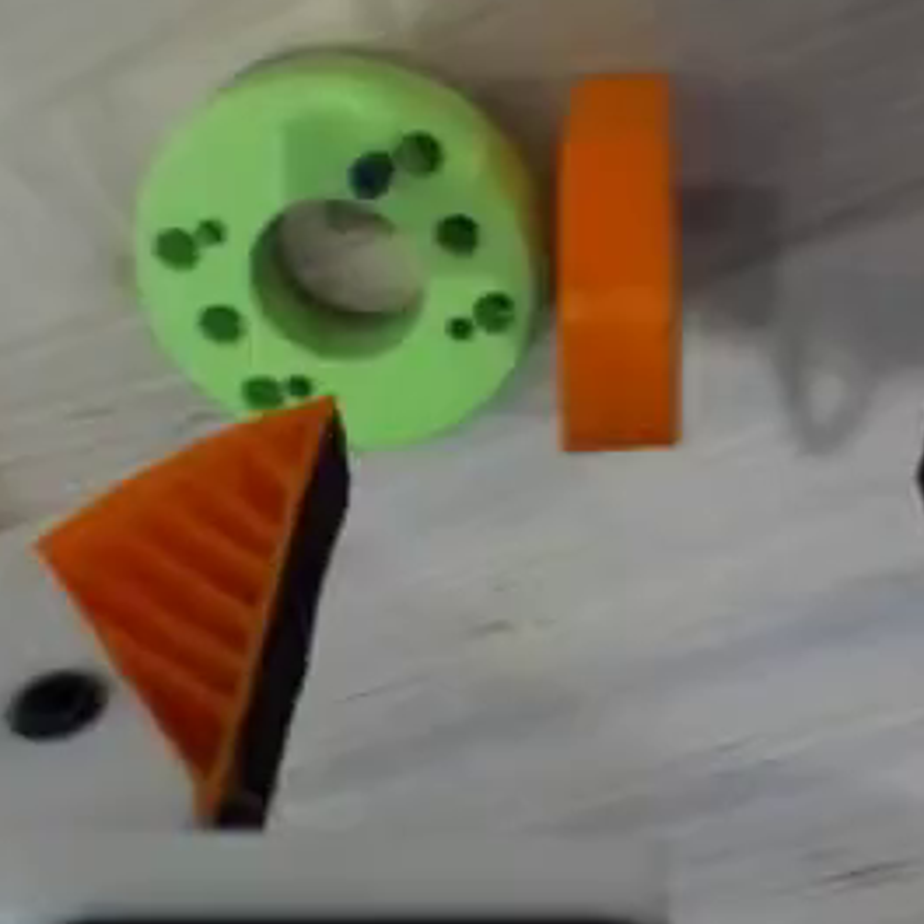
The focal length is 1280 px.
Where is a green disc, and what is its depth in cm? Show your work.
Pixel: (330, 131)
Edge pixels: (145, 189), (532, 300)
Apparent size = sqrt((532 - 145)^2 + (300 - 189)^2) = 403 px
Actual size ≈ 8.4 cm
Distance from the camera = focal length * actual size / apparent size = 1280 * 8.4 / 403 = 26.7 cm
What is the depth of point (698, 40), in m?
0.268
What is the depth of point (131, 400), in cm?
31.6
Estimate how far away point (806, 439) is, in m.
0.312
